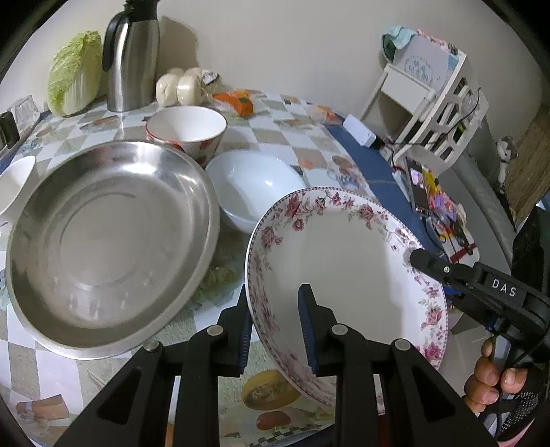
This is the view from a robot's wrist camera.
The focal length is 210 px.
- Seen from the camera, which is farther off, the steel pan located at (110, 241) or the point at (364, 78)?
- The point at (364, 78) is more distant.
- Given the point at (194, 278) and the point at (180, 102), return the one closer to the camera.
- That's the point at (194, 278).
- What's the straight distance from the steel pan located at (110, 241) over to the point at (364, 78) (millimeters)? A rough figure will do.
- Estimated: 834 mm.
